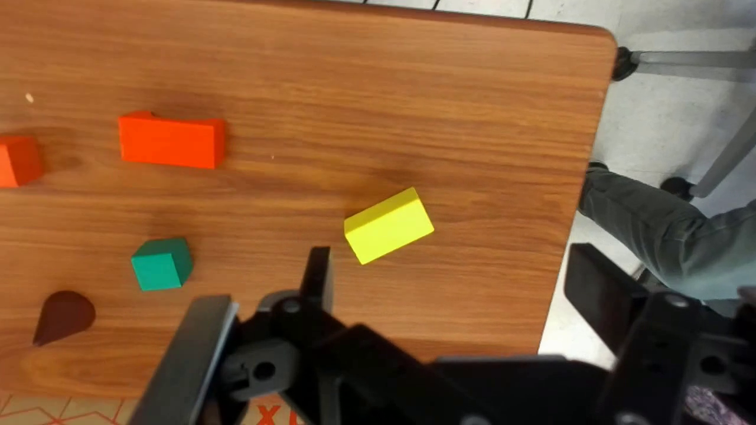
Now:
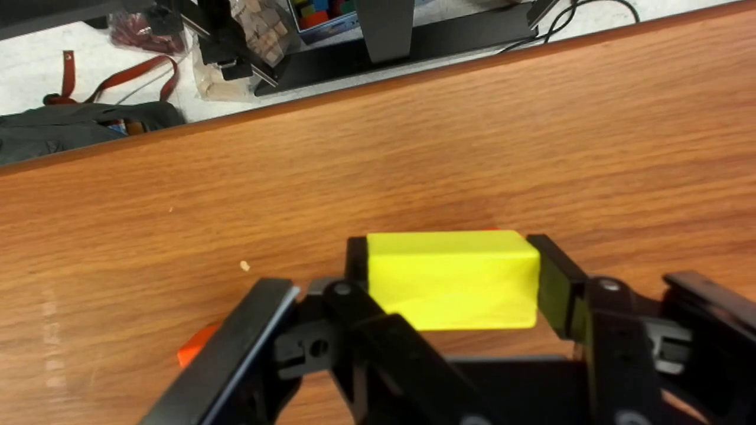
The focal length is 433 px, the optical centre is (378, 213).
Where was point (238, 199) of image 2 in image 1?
[27, 36]
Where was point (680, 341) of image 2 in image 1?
on the gripper
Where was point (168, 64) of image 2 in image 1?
out of view
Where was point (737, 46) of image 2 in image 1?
[407, 35]
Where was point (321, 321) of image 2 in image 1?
on the gripper
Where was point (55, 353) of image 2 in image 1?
out of view
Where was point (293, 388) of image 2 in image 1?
on the gripper
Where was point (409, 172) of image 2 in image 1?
[167, 55]
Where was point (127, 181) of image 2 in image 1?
out of view
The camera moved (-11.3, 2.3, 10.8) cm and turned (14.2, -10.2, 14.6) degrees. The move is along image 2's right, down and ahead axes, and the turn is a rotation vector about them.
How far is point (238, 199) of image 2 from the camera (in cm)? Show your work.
In image 1: (27, 36)
Lens distortion: small
Corrected for the turn = (27, 36) rotated by (-14.2, 10.2, -14.6) degrees = (135, 233)
Parallax in x = 135 − 238 = -103 px
Pixels from centre = 135 − 378 = -243 px
Depth = (focal length × move right − pixels from centre × move ahead) ÷ parallax = (433 × (-11.3) − (-243) × 10.8) ÷ (-103) = (-4892.9 − (-2624.4)) ÷ (-103) = -2268.5 ÷ (-103) = 22.0 cm
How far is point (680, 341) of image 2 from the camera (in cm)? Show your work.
In image 1: it moves with the camera, so can't triangulate
Depth by eye ≈ 11.3 cm
